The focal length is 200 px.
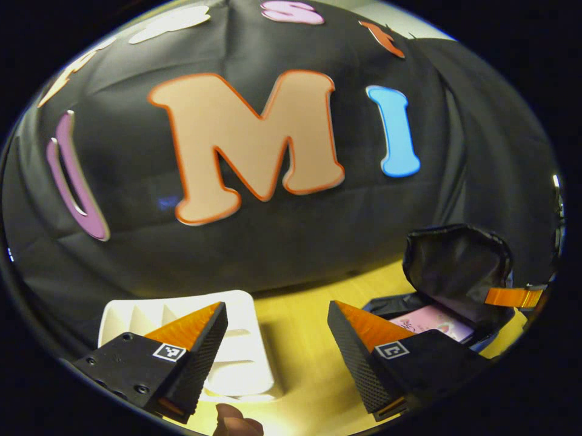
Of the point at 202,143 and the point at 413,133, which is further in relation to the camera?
the point at 413,133

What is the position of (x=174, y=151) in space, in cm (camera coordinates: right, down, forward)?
(-19.7, -13.2, 27.3)

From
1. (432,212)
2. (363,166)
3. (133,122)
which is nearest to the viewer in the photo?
(133,122)

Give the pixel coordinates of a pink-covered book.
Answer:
(434,321)

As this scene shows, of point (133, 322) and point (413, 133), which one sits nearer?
point (133, 322)

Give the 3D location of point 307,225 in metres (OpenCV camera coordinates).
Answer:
(0.037, 0.019, 0.425)

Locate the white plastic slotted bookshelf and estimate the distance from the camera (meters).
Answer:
(247, 363), 0.198 meters

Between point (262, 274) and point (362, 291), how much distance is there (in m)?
0.32

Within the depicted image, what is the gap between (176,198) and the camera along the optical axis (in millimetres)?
307

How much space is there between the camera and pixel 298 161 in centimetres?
35.9

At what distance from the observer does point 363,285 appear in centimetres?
55.4

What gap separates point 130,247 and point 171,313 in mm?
190

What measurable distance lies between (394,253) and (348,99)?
0.54 meters

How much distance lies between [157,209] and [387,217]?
56.9cm

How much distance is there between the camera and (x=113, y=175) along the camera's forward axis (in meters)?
0.25

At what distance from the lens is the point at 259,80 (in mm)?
276

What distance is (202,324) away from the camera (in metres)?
0.09

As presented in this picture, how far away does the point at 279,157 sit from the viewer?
0.34 m

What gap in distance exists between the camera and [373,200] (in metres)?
0.47
